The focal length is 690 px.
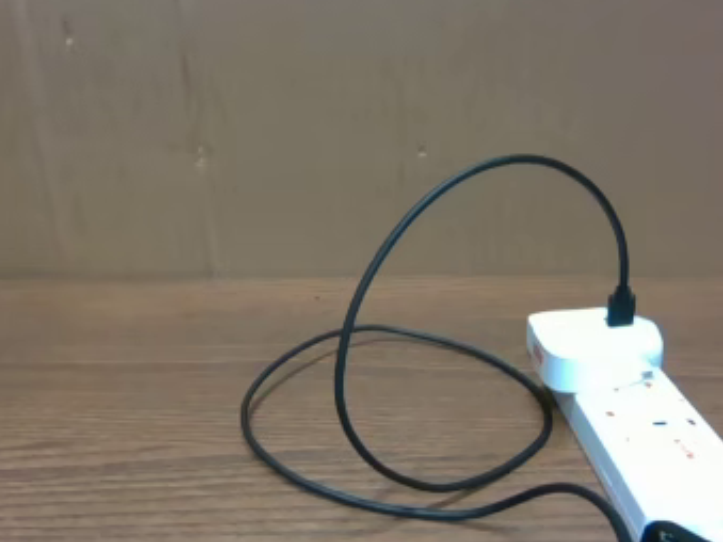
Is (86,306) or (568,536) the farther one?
(86,306)

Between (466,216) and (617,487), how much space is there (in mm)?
303

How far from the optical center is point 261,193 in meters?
0.610

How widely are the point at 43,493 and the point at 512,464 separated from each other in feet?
0.861

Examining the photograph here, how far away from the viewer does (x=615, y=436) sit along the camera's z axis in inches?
14.54

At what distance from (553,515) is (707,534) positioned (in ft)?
0.224

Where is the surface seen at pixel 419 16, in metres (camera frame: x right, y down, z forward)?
(0.043, -0.196, 0.548)

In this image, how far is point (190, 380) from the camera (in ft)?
1.560

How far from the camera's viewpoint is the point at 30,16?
1.842 ft

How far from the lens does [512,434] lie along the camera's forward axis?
16.28 inches

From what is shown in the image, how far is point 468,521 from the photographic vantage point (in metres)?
0.349

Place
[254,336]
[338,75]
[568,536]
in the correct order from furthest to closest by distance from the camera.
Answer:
1. [338,75]
2. [254,336]
3. [568,536]

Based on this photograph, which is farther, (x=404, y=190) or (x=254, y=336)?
(x=404, y=190)

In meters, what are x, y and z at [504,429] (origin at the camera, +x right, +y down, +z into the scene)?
(0.084, 0.095, 0.418)

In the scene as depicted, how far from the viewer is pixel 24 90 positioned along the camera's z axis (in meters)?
0.587

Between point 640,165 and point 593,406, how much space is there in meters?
0.266

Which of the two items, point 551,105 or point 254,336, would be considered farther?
point 551,105

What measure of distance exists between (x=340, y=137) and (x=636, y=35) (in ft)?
0.778

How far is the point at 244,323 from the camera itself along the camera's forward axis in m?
0.553

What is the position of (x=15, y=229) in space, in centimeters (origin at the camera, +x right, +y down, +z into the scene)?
(-33.2, -4.0, 63.9)

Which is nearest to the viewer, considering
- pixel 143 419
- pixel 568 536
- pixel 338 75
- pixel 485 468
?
pixel 568 536

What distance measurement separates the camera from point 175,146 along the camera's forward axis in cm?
59.8

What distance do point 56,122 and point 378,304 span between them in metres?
0.326
